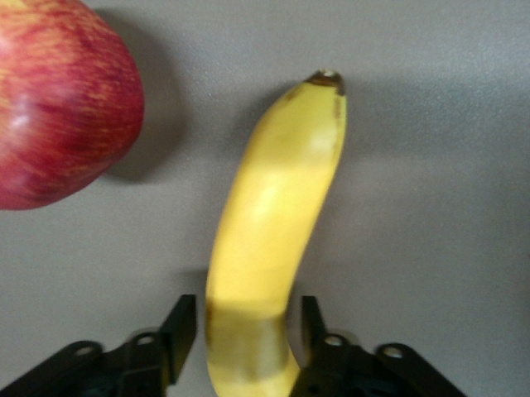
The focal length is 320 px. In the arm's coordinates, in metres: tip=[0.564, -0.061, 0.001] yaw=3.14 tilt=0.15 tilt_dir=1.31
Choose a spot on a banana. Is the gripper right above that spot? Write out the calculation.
Banana: at (273, 208)
Spot straight below the gripper: (247, 323)
Offset right in the picture ~ 0.015 m
Offset up in the picture ~ 0.069 m
Picture right, in the arm's axes = (cos(yaw), sin(yaw)) = (cos(3.14), sin(3.14)) = (-1.000, 0.002)
Picture up, in the arm's axes = (-sin(yaw), cos(yaw)) = (-0.002, -1.000)
Move = offset right * picture right + offset up * picture up = 0.015 * (-1.000, 0.002) + 0.069 * (-0.002, -1.000) = (-0.015, -0.069) m
Target = tip + move = (0.564, -0.061) + (-0.015, -0.069) = (0.549, -0.130) m
Length of the move = sqrt((-0.015)**2 + (-0.069)**2) = 0.071 m
Lined up (within 0.02 m)? 0.071 >= 0.02, so no
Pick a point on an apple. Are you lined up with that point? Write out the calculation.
Apple: at (59, 99)
Spot straight below the gripper: (247, 323)
Offset right in the picture ~ -0.043 m
Offset up in the picture ~ 0.107 m
Picture right, in the arm's axes = (cos(yaw), sin(yaw)) = (cos(3.14), sin(3.14)) = (-1.000, 0.002)
Picture up, in the arm's axes = (-sin(yaw), cos(yaw)) = (-0.002, -1.000)
Move = offset right * picture right + offset up * picture up = -0.043 * (-1.000, 0.002) + 0.107 * (-0.002, -1.000) = (0.043, -0.107) m
Target = tip + move = (0.564, -0.061) + (0.043, -0.107) = (0.607, -0.168) m
Length of the move = sqrt(0.043**2 + (-0.107)**2) = 0.115 m
Lined up (within 0.02 m)? 0.115 >= 0.02, so no
